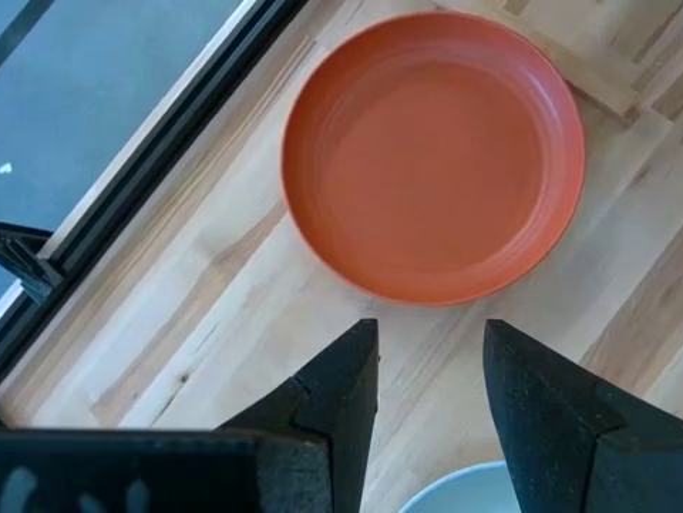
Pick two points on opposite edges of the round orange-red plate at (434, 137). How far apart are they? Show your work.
Physical size: about 19.8 cm
Edge pixels: (283, 148), (583, 168)
Size in the image = sqrt((583 - 283)^2 + (168 - 148)^2) = 301 px
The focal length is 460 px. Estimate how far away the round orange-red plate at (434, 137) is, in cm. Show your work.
Distance from the camera = focal length * physical size / size in the image = 460 * 19.8 / 301 = 30.3 cm
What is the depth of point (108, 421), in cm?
33.6
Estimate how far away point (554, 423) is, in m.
0.07
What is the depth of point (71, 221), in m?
0.35
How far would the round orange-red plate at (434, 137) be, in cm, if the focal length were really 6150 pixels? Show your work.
Distance from the camera = focal length * physical size / size in the image = 6150 * 19.8 / 301 = 404.6 cm
